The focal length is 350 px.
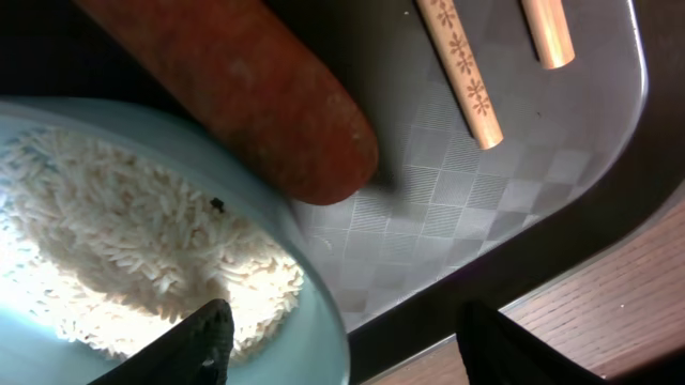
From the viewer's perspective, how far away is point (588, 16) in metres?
0.091

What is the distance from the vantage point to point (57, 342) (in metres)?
0.114

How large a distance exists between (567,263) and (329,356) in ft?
0.279

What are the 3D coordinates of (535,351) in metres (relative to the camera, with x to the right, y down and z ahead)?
(0.035, 0.029, 0.064)

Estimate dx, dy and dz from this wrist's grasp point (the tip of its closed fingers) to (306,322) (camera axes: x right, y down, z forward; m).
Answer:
(-0.010, 0.004, 0.007)

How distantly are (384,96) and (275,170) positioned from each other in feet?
0.134

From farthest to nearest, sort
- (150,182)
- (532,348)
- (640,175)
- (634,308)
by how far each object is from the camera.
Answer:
1. (634,308)
2. (640,175)
3. (150,182)
4. (532,348)

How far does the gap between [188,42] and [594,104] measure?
111 mm

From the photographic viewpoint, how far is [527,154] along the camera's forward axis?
0.360ft

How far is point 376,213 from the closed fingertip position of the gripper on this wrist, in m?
0.035

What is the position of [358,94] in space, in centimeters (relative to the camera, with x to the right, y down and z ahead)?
(0.3, -2.7, 9.5)

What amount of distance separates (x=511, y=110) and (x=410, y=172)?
34 mm

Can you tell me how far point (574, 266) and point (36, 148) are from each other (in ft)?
0.521

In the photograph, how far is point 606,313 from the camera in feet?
0.513

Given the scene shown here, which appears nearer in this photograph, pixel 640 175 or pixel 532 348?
pixel 532 348

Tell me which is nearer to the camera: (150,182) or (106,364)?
(150,182)

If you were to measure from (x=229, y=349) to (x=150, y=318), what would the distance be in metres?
0.030

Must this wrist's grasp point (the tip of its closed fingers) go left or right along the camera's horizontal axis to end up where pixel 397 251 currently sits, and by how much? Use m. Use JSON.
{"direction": "right", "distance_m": 0.019}

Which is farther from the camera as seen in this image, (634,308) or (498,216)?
(634,308)

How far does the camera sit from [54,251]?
0.313 ft

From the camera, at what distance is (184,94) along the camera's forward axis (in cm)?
6.7

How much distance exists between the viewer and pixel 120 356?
119 millimetres

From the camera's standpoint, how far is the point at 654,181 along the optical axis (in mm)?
107

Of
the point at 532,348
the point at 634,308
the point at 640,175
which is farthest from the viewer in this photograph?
the point at 634,308

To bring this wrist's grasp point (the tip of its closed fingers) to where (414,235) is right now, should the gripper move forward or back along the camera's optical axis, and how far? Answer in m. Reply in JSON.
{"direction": "forward", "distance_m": 0.025}

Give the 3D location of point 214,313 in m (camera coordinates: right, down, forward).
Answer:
(-0.032, 0.029, 0.084)

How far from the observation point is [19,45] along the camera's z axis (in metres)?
0.082
